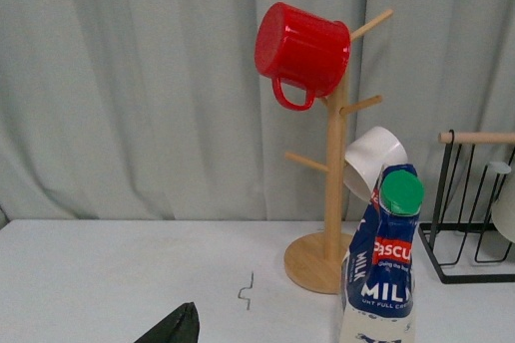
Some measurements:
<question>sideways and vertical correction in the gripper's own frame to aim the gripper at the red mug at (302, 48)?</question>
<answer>Move the gripper 21 mm left and 27 mm up.</answer>
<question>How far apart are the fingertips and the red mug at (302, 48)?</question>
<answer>Looks like 312 mm.</answer>
